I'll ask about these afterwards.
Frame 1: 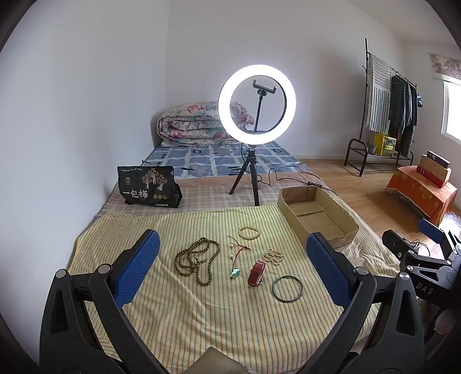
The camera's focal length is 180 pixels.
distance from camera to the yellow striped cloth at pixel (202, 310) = 28 cm
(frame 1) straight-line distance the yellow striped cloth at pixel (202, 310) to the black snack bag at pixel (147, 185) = 44 cm
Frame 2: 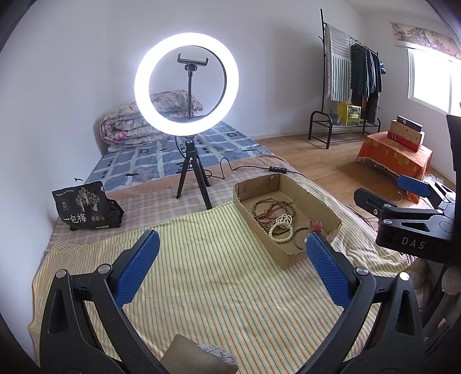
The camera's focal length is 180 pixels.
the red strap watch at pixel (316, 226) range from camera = 34 cm
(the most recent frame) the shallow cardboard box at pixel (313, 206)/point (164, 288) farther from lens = The shallow cardboard box at pixel (313, 206)
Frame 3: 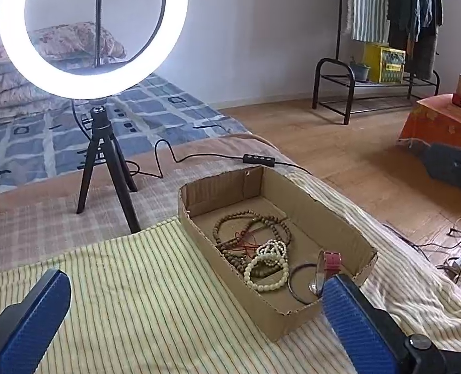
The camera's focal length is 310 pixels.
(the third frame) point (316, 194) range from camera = 57 cm
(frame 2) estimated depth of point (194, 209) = 50 cm
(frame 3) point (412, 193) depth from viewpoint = 122 cm
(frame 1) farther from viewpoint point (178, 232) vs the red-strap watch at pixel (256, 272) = Point (178, 232)
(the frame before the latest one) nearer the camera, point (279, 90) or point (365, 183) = Point (365, 183)
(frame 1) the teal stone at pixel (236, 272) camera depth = 37 cm
